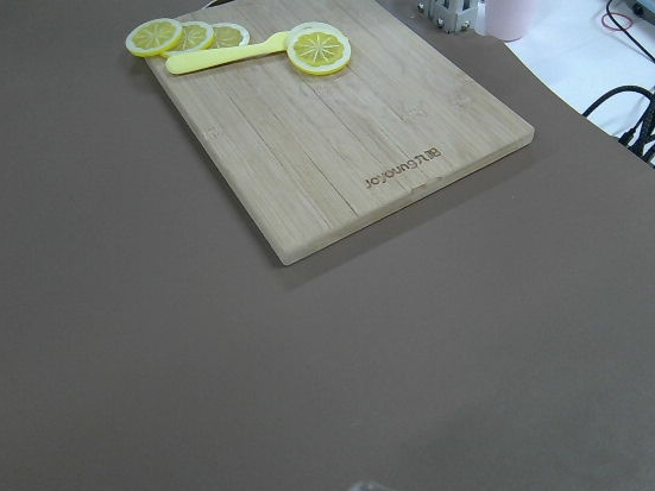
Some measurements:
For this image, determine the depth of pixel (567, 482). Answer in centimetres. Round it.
31 centimetres
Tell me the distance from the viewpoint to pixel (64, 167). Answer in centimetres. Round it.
47 centimetres
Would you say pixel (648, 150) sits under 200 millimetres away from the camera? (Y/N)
N
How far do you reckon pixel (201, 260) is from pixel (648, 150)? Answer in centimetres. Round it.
44 centimetres
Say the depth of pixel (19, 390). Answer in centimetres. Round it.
35 centimetres
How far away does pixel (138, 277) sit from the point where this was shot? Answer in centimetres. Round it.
40 centimetres
